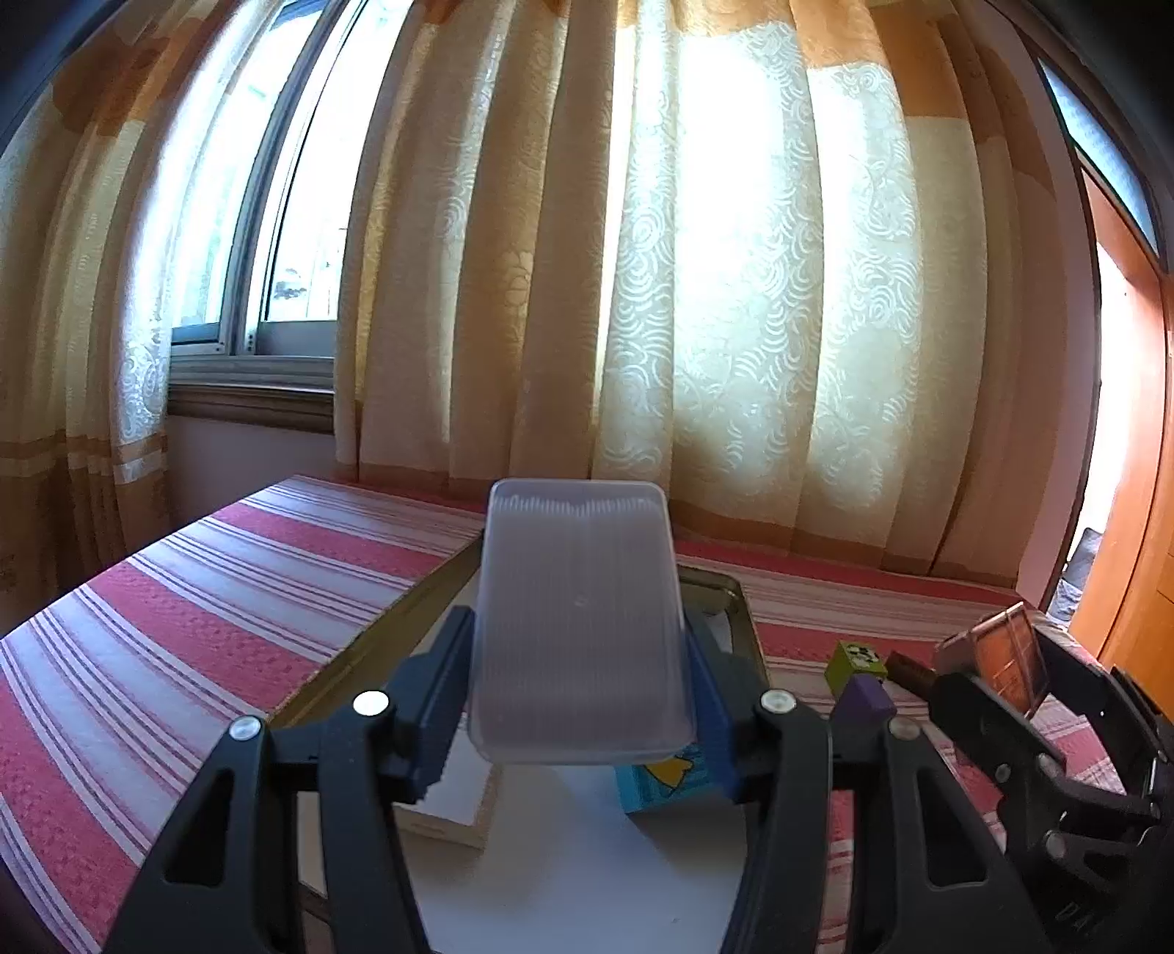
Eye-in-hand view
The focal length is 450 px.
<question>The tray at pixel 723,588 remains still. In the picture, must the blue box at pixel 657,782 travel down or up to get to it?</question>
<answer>up</answer>
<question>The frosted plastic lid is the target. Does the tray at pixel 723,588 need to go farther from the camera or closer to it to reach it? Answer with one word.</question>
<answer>closer</answer>
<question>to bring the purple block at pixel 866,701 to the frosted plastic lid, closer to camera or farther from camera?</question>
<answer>closer</answer>
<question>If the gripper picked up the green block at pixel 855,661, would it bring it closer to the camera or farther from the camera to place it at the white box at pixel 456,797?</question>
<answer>closer</answer>
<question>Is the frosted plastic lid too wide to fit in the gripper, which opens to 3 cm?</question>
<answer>yes</answer>
